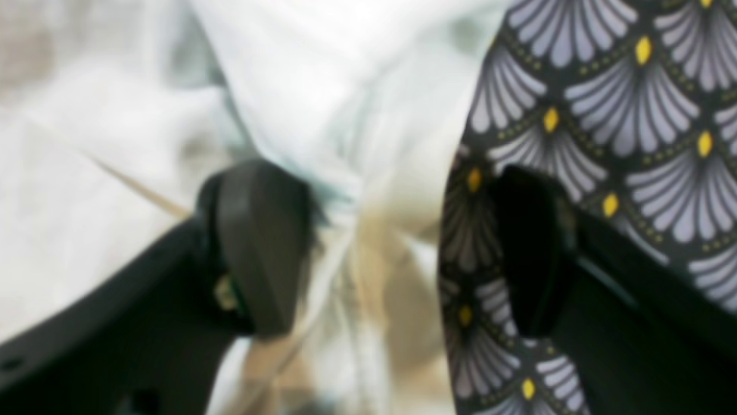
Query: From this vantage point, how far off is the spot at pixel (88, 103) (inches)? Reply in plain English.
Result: Approximately 4.2 inches.
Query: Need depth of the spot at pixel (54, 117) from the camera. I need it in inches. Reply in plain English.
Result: It's about 4.2 inches away.
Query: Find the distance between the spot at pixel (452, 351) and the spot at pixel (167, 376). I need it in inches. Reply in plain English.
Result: Looks like 3.2 inches.
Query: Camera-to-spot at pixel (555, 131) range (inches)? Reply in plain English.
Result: 4.3 inches or so.
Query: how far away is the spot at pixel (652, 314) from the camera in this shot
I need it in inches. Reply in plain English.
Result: Looks like 2.3 inches.
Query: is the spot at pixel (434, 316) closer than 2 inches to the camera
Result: No.
